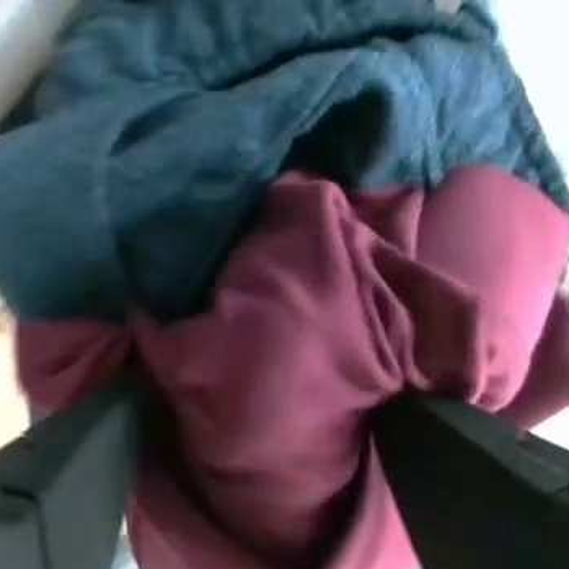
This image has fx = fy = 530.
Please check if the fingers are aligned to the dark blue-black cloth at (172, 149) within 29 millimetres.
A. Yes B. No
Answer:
B
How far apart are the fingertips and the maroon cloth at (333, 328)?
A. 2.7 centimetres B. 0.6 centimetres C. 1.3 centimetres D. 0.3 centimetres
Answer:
A
